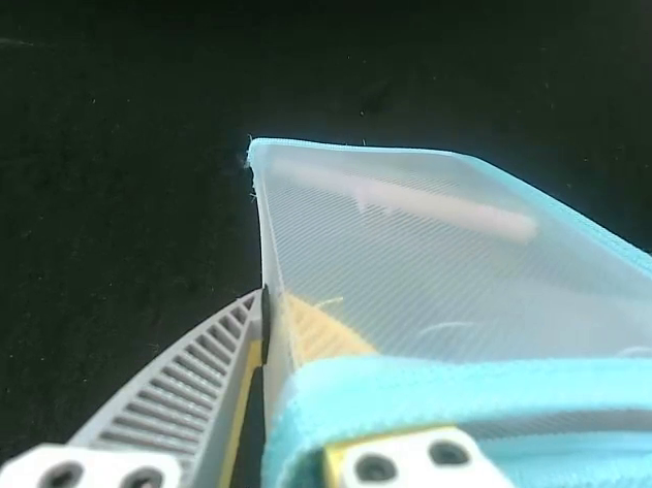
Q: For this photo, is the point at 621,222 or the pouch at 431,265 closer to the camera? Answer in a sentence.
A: Checking the point at 621,222 against the pouch at 431,265, the one with less depth is the pouch at 431,265.
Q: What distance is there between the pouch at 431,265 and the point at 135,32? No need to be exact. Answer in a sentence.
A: The distance of the pouch at 431,265 from the point at 135,32 is about 25 cm.
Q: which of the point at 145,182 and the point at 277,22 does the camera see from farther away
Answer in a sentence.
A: Looking at the point at 145,182 and the point at 277,22, the one further back is the point at 277,22.
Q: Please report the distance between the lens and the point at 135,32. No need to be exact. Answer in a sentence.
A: The image puts the point at 135,32 at a depth of 32 cm.
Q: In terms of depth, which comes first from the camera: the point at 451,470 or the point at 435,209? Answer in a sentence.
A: In the depth comparison of the point at 451,470 and the point at 435,209, the closer one is the point at 451,470.
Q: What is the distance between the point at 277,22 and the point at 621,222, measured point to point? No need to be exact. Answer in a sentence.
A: The distance from the point at 277,22 to the point at 621,222 is 27 cm.
